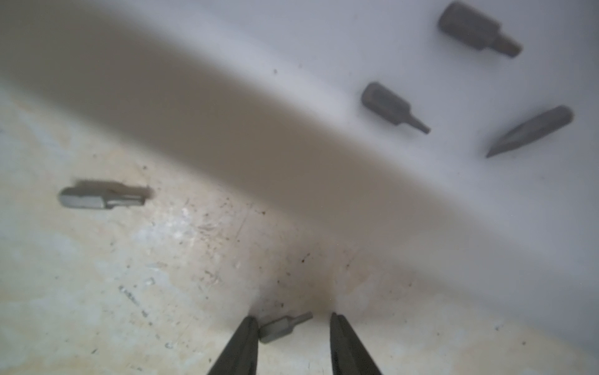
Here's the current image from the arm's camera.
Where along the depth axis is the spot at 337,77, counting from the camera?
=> roughly 0.066 meters
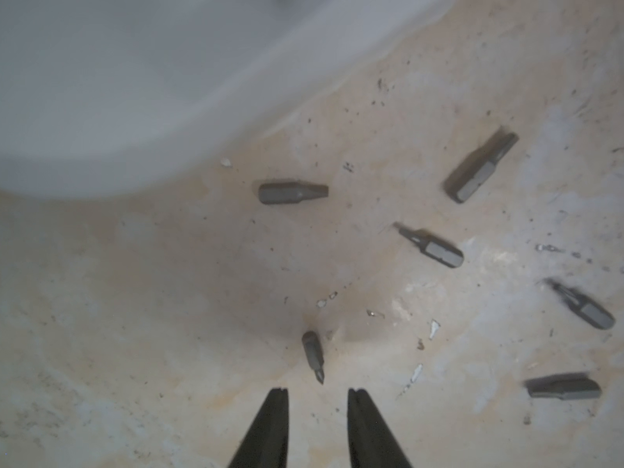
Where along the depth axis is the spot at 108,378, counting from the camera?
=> roughly 0.127 meters
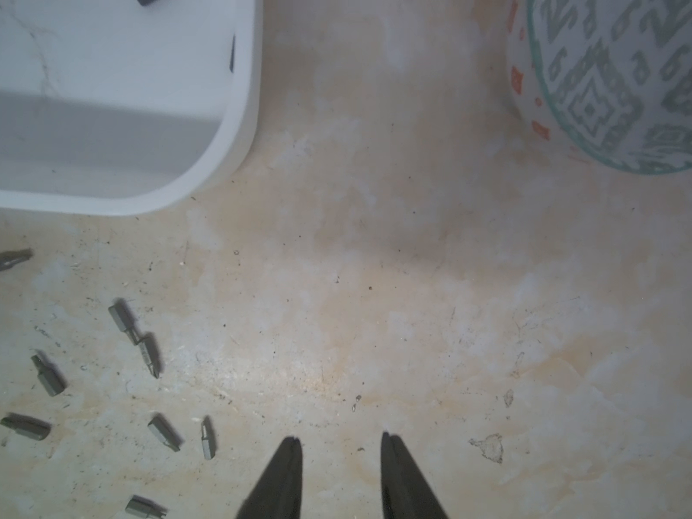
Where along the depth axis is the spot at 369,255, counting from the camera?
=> roughly 0.171 meters
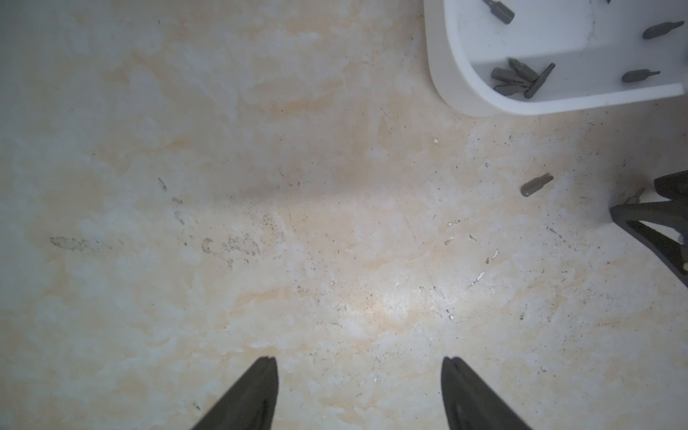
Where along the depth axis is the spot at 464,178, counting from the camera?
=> roughly 0.192 meters
